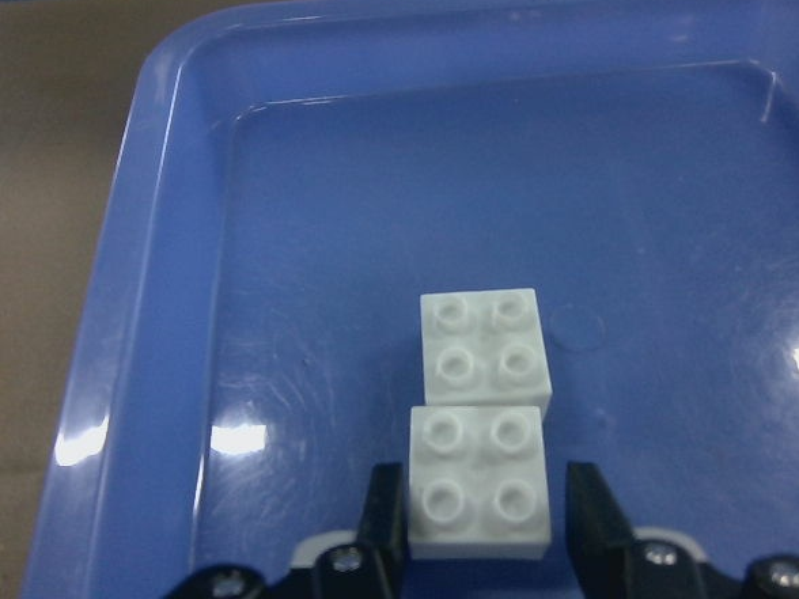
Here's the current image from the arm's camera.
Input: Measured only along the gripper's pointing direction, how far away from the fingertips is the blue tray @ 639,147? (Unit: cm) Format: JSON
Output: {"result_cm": 8.6}
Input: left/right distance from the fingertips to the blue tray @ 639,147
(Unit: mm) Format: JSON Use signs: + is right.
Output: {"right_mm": 63}
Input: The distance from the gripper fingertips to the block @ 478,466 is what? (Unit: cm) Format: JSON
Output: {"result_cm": 2.0}
